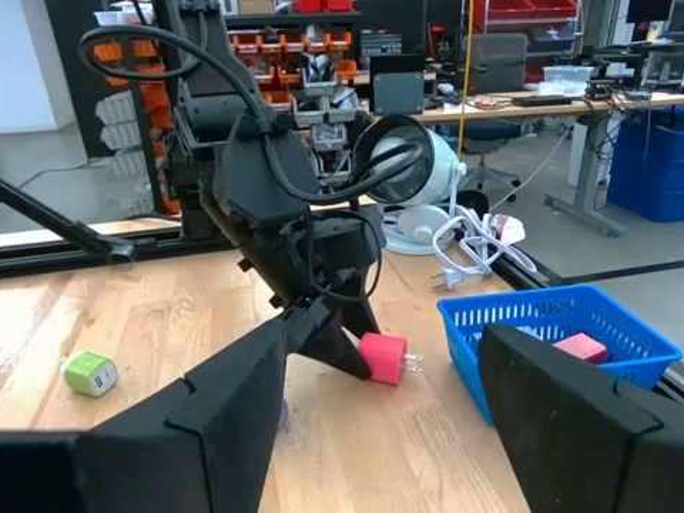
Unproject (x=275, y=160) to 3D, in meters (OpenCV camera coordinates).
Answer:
(-0.044, -0.063, 0.303)

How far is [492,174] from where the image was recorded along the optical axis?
347.2 cm

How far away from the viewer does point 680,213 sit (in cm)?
279.6

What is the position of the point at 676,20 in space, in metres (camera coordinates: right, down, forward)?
(3.809, -2.689, 5.264)

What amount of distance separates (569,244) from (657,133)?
2.782 feet

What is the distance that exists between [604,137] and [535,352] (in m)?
3.060

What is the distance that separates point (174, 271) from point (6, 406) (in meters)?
0.260

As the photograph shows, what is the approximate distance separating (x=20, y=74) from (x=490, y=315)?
5717 mm

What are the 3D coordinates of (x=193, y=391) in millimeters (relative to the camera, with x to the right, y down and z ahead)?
(-22, 20, 69)

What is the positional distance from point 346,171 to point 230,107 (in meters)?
2.044

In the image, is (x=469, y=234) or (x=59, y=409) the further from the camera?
(x=469, y=234)

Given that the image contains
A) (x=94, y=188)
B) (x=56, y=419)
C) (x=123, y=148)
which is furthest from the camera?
(x=94, y=188)

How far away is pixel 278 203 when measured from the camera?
304 mm

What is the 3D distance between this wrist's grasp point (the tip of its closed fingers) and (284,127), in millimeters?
228

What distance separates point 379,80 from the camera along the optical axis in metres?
2.184

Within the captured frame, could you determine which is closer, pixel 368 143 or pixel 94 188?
pixel 368 143

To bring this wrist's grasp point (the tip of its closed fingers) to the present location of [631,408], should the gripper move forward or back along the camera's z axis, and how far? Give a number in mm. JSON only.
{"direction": "back", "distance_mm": 45}

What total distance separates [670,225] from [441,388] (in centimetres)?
303.4

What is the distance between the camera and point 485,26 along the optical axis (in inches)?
146.94

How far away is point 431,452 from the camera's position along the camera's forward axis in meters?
0.337

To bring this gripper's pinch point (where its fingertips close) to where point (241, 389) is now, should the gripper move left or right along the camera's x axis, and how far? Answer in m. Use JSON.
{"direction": "left", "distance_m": 0.025}

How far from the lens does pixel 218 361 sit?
0.264 feet

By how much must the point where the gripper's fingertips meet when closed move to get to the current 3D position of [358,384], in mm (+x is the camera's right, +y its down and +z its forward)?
(5, 94, 298)

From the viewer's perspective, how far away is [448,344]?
1.486 ft

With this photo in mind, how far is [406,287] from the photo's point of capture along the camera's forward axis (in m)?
0.561

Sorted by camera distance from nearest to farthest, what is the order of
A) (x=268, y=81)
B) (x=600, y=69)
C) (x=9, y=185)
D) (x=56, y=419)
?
(x=56, y=419) < (x=9, y=185) < (x=268, y=81) < (x=600, y=69)

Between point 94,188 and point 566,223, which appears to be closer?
point 566,223
